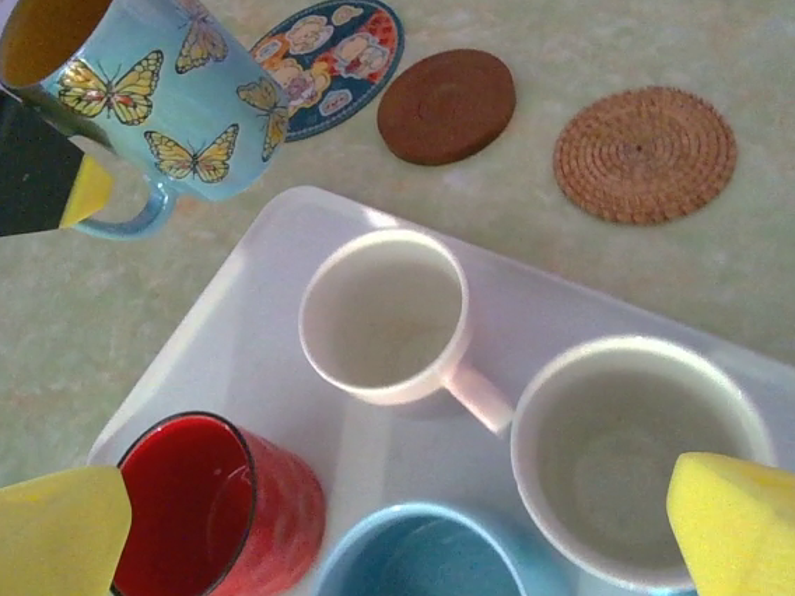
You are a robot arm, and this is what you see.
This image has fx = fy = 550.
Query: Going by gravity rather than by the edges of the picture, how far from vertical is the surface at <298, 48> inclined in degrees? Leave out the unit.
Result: 89
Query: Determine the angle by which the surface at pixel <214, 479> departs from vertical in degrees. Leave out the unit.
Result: 2
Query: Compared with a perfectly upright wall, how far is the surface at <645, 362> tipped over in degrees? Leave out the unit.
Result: 10
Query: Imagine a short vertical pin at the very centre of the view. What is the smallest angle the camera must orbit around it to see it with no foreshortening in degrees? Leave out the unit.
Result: 58
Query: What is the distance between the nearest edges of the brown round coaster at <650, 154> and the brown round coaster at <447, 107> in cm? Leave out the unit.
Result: 4.2
